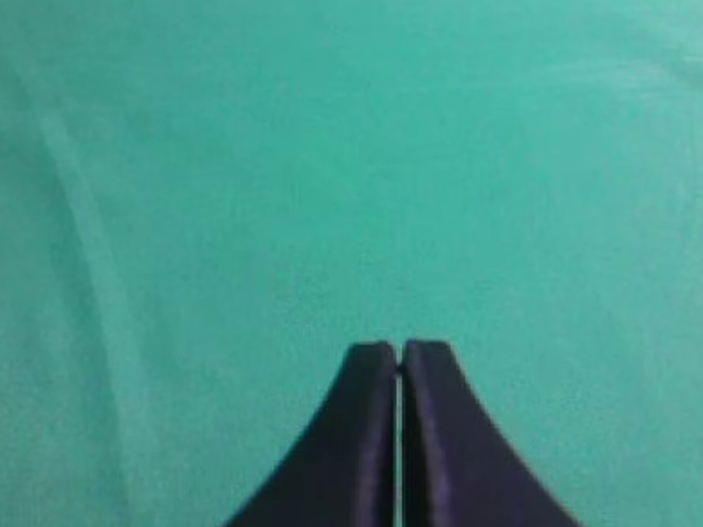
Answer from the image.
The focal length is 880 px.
Would the gripper have to move left or right to meet the green cloth at (577,92)?
[A] right
[B] left
Answer:
A
What is the remaining forward travel for the fingers to reach the green cloth at (577,92)?
[A] 0.398 meters
[B] 0.264 meters
[C] 0.601 meters
Answer:
B
